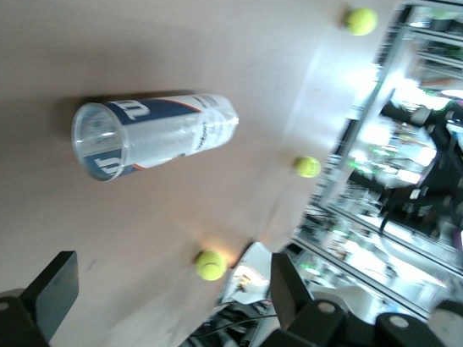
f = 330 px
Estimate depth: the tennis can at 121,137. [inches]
11.5

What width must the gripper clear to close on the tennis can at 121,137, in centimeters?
7.0

